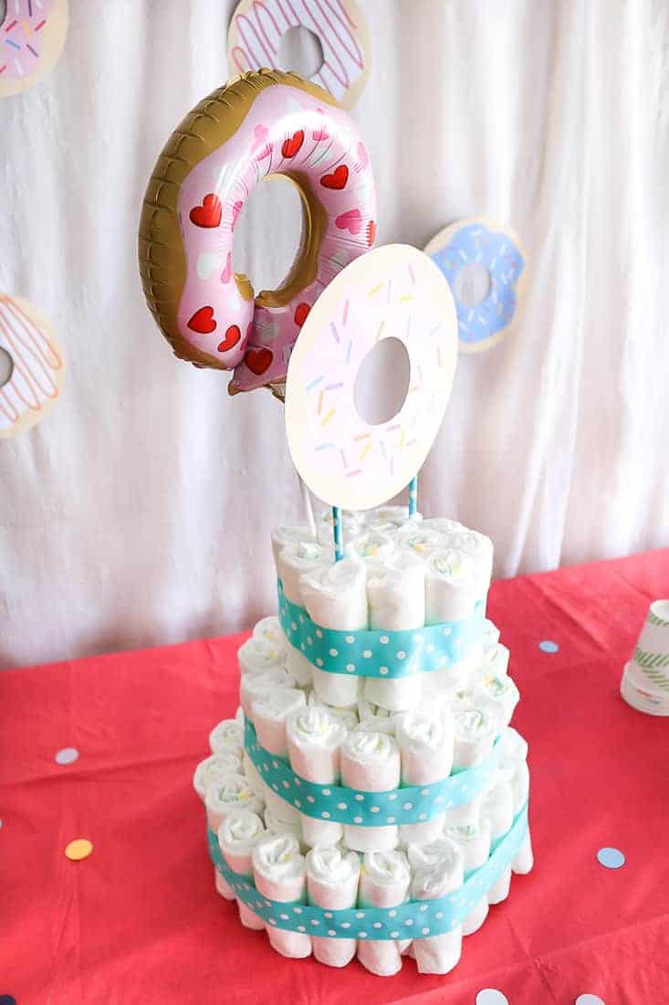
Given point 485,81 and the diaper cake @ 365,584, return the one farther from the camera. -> Point 485,81 lies farther out.
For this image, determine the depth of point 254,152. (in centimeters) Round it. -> About 85 cm.
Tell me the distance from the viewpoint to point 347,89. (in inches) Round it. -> Close to 47 in.
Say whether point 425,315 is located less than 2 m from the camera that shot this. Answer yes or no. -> Yes.
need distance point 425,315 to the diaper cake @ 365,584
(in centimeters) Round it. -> Straight line: 20 cm.
